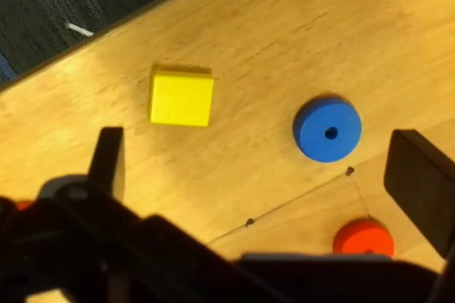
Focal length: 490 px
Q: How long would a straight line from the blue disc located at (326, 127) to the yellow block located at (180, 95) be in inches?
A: 3
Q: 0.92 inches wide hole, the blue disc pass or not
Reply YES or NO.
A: NO.
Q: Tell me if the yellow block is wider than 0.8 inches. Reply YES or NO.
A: YES.
